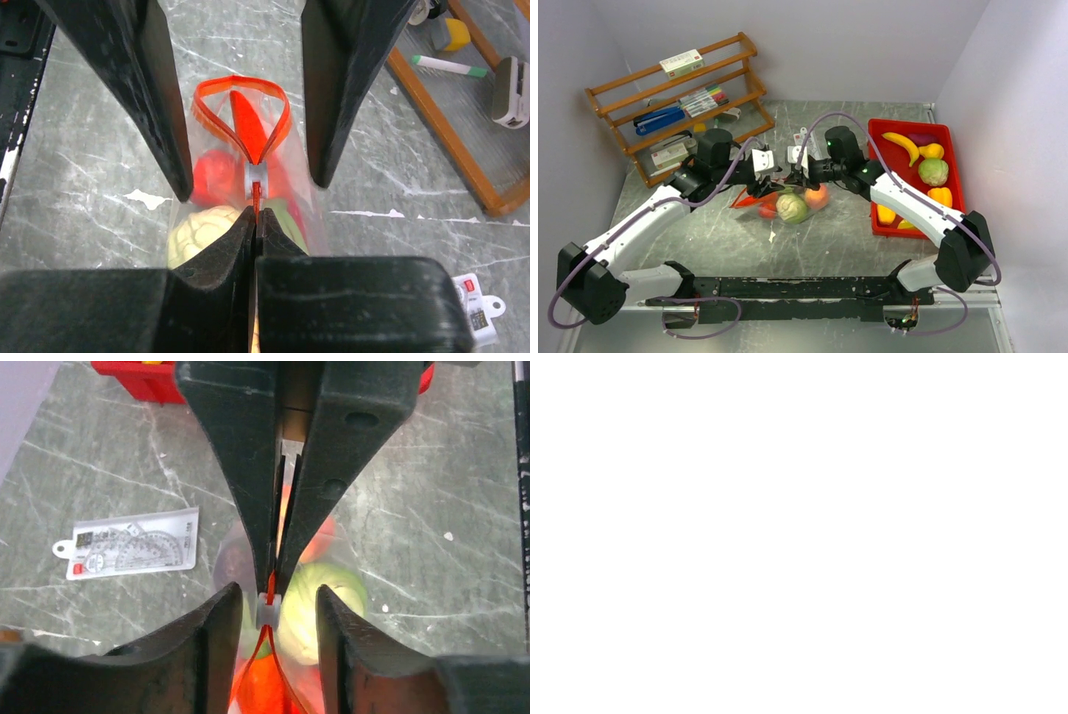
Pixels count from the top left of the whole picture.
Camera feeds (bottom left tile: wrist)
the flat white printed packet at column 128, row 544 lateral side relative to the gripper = left
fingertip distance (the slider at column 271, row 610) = 12 millimetres
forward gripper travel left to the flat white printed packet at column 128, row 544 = 195 millimetres
